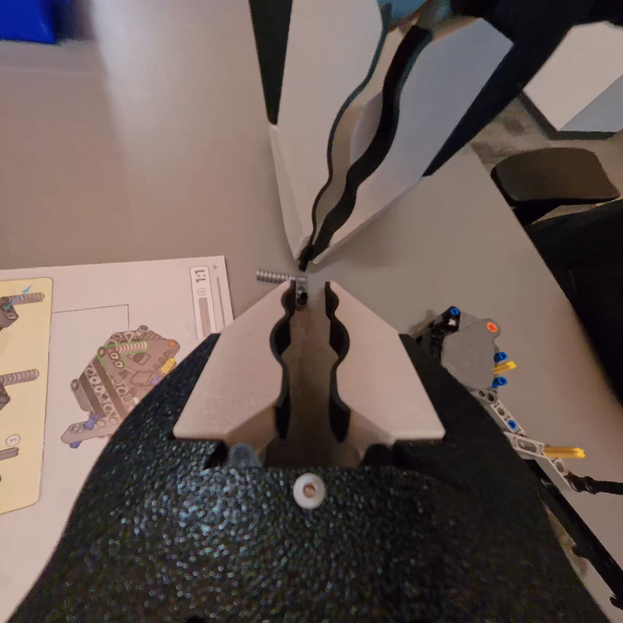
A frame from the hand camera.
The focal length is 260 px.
the instruction sheet at 111,303 range from camera: 0.138 m
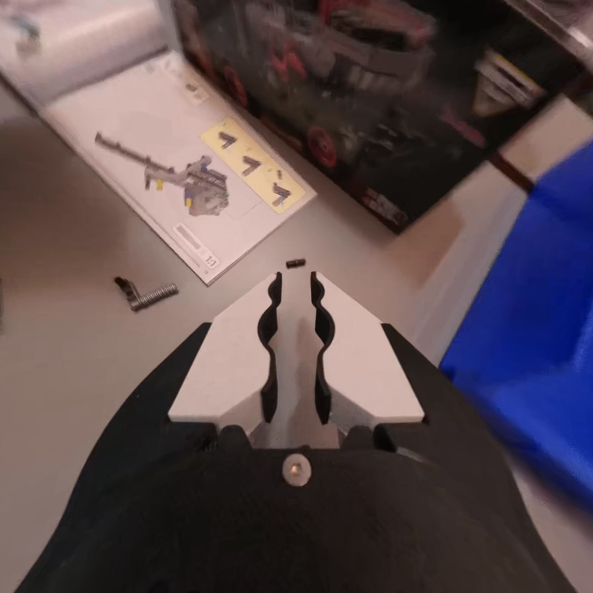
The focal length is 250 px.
the open instruction booklet at 192,179 range from camera: 0.209 m
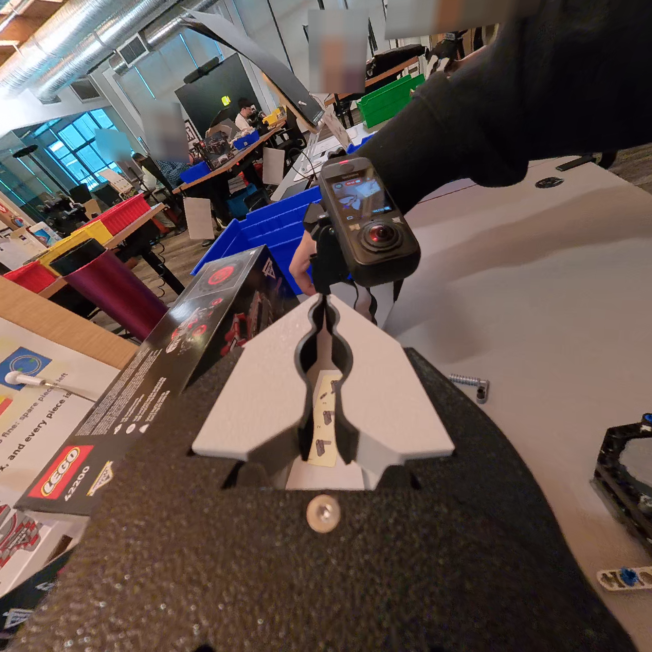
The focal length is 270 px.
the black frame assembly at 628,472 range from camera: 0.154 m
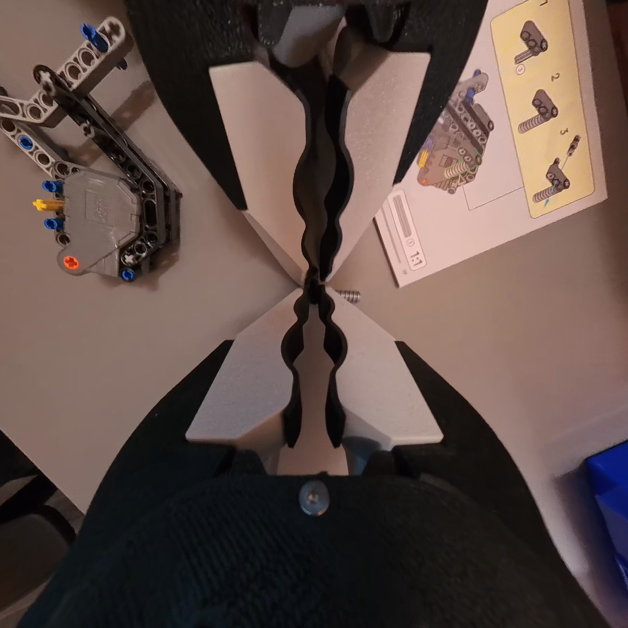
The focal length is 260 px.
point 116,371 range from camera: 0.174 m
